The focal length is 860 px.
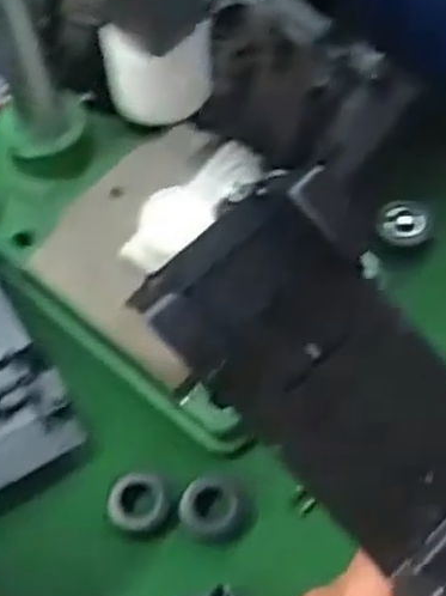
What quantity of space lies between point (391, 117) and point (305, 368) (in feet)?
0.955

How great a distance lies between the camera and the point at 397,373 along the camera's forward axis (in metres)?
0.281

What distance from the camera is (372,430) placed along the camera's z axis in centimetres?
28.1

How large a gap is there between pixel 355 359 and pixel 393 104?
0.287 meters

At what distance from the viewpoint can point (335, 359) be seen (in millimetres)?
280

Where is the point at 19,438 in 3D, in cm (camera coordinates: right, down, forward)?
(-11.8, 8.1, 49.4)

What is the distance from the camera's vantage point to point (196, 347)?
0.907 ft

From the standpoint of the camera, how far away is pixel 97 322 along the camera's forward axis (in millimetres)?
515

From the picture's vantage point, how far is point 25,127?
0.539 m

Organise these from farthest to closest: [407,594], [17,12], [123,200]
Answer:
[123,200]
[17,12]
[407,594]

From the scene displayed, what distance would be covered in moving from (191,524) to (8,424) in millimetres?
122

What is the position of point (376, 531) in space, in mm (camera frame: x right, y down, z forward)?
(52, 79, 285)

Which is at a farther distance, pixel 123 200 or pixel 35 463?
pixel 123 200

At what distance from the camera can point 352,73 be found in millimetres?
532

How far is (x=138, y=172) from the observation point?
0.558 m

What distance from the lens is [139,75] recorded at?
0.370 m

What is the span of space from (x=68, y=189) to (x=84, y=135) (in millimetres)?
36

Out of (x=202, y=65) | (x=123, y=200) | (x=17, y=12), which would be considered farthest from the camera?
(x=123, y=200)

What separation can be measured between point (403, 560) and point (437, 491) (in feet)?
0.086

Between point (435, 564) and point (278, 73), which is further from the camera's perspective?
point (278, 73)

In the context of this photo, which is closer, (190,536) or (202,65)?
(202,65)

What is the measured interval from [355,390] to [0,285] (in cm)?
31.3

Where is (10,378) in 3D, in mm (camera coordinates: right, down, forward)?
(-123, 47, 497)
